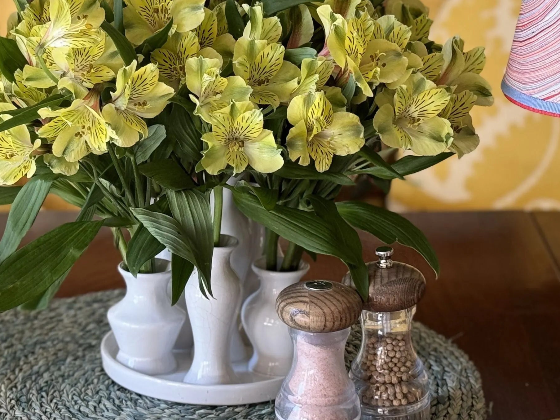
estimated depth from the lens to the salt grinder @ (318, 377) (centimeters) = 124
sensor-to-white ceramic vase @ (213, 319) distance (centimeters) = 133
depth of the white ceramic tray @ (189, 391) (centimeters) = 134
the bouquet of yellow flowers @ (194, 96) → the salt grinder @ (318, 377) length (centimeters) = 19
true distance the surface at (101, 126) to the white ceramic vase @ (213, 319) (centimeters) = 19
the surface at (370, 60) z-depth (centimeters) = 121
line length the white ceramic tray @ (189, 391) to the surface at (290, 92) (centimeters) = 24
